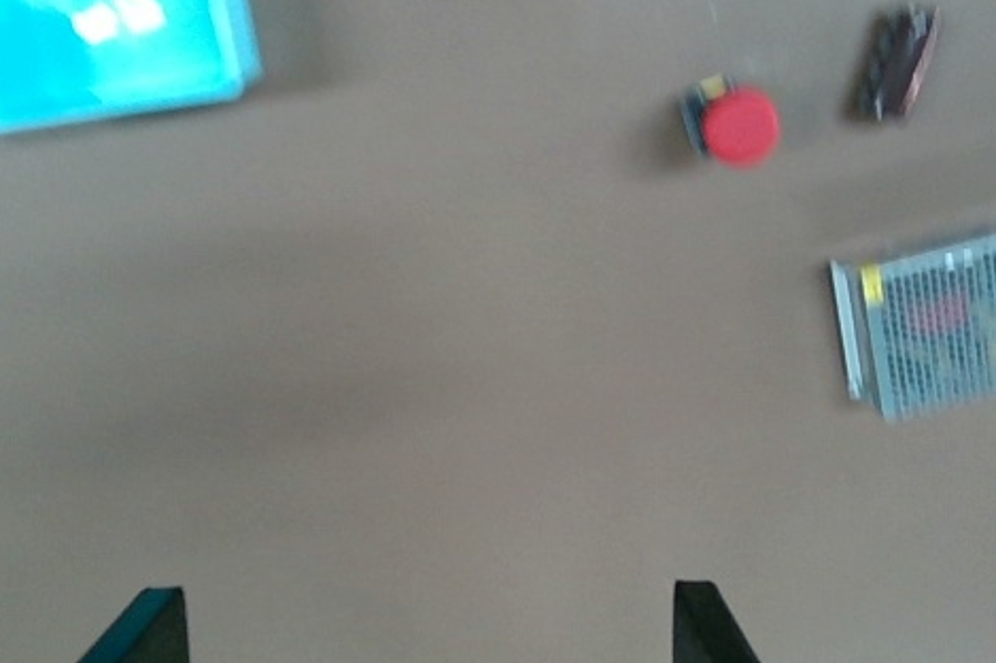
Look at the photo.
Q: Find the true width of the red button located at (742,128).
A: Roughly 1.5 inches.
